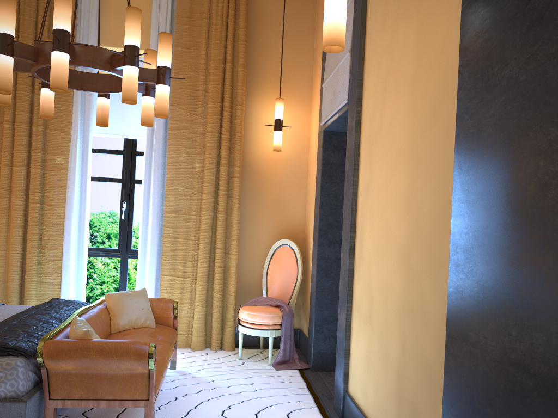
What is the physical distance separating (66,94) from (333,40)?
3705mm

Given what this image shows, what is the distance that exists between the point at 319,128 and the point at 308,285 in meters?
1.55

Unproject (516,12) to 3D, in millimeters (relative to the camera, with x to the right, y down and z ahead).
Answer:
(581, -504, 1179)

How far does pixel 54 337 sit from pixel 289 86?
3433 millimetres

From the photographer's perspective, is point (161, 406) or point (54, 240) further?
point (54, 240)

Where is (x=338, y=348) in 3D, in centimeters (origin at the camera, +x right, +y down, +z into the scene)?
(42, 91, 340)

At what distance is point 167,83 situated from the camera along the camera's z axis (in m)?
3.07

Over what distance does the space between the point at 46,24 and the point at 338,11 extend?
3897mm

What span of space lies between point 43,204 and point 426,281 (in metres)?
3.90

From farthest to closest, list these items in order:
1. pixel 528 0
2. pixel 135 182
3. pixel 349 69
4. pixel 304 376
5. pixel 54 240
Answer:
pixel 135 182
pixel 54 240
pixel 304 376
pixel 349 69
pixel 528 0

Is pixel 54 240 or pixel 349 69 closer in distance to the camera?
pixel 349 69

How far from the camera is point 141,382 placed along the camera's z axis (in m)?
2.68

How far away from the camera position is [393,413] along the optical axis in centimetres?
243

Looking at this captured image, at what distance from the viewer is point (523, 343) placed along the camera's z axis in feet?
3.58

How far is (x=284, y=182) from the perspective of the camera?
5102 mm

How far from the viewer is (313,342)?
4.32 m

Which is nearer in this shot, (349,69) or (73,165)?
(349,69)

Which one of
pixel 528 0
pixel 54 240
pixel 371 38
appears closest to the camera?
pixel 528 0

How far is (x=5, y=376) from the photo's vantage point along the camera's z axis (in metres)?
2.47

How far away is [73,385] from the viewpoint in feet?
8.65

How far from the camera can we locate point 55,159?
467cm

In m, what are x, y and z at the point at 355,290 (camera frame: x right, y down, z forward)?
(0.51, 0.47, 3.22)

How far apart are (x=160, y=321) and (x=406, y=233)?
2505 mm
